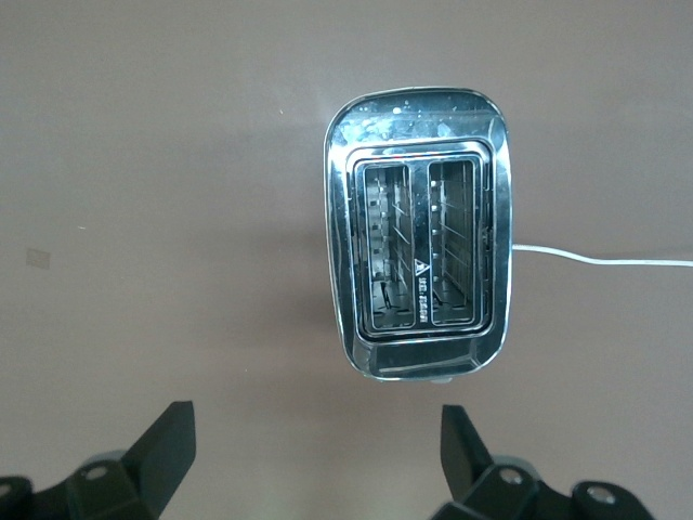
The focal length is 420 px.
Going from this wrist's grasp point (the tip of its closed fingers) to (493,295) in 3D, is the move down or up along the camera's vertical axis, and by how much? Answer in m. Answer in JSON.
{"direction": "up", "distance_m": 0.031}

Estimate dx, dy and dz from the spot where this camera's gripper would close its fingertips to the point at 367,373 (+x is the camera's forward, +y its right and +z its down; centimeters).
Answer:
(21.4, 2.7, 4.1)

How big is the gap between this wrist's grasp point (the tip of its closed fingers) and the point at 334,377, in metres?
0.426

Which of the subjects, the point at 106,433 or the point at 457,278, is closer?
the point at 457,278

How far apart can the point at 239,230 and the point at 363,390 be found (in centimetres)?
27.5

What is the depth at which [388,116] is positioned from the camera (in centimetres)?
33.1

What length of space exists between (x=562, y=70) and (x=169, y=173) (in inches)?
19.41

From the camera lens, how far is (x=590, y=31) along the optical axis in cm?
48.8

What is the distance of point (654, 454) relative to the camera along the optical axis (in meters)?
0.610

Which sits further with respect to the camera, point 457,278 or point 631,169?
point 631,169

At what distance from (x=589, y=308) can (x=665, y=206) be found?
0.159 metres

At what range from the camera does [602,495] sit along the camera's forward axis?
95 mm

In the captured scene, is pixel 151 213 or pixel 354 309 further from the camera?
pixel 151 213

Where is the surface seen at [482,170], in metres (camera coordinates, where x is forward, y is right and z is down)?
(0.341, 0.109, -0.074)

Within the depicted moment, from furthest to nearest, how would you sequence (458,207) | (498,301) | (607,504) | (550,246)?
(550,246)
(458,207)
(498,301)
(607,504)

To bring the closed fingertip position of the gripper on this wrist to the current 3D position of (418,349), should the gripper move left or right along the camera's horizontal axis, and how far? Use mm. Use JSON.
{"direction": "right", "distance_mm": 72}

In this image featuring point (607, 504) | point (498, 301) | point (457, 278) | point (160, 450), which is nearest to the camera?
point (607, 504)

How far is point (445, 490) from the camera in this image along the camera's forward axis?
61.9 cm

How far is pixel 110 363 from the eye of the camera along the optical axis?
0.568 meters

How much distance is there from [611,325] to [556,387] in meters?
0.113

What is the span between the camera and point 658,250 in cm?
54.5

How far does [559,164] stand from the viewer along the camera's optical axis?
0.520m

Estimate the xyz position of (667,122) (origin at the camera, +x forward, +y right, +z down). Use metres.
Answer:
(0.510, 0.391, -0.171)

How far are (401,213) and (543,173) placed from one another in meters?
0.252

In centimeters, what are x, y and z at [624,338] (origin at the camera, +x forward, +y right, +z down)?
(57.1, 37.8, 10.6)

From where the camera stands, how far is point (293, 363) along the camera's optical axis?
572 millimetres

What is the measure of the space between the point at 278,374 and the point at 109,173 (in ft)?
1.103
